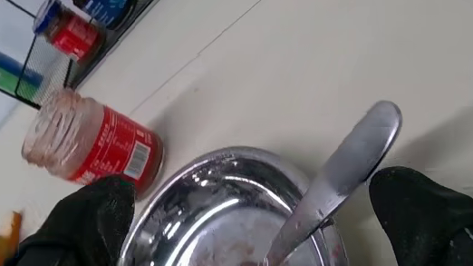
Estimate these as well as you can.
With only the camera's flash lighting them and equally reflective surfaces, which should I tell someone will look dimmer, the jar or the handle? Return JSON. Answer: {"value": "the jar"}
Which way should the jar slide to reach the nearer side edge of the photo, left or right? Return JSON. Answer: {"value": "left"}
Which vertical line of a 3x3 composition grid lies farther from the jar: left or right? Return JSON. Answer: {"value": "right"}
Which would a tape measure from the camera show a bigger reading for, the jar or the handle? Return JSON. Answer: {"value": "the jar"}
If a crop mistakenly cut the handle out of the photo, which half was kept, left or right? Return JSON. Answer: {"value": "left"}
